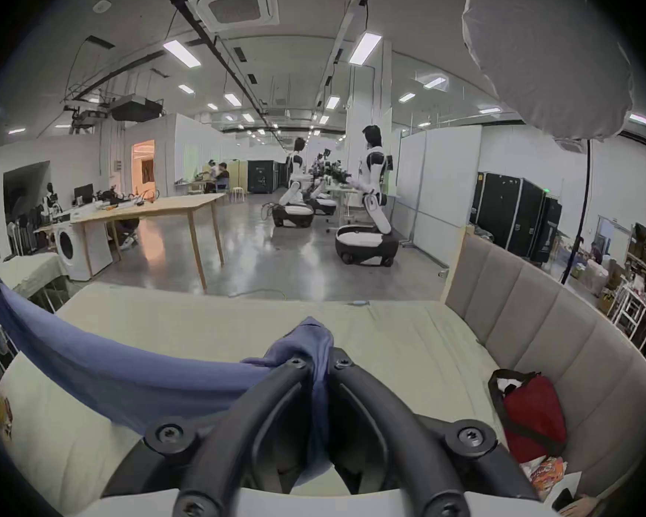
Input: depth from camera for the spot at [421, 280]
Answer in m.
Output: 2.07 meters
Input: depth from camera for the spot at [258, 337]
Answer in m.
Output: 0.64 meters
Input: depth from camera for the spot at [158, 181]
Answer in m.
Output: 5.12 meters
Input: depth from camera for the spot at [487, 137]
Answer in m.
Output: 5.09 meters
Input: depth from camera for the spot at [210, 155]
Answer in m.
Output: 6.30 meters
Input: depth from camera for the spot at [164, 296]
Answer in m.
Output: 0.77 meters
